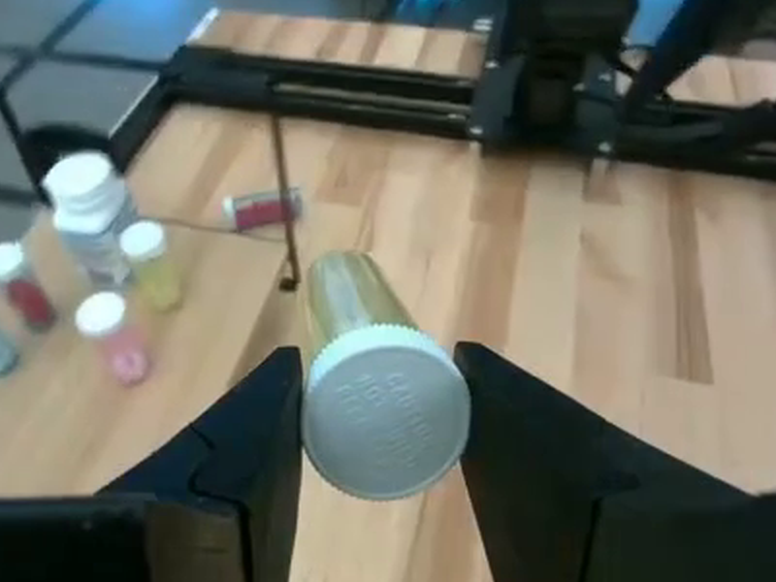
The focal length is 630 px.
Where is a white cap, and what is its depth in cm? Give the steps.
Location: (385, 406)
Edge pixels: (386, 324), (386, 499)
Apparent size = 499 - 324 = 175 px
Real size: about 2.6 cm
Distance from the camera = focal length * real size / apparent size = 630 * 2.6 / 175 = 9.4 cm
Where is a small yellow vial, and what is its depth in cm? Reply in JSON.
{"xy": [144, 239], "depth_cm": 37.2}
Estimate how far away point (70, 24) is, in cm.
239.7
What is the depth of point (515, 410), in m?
0.08
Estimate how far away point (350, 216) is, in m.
0.53
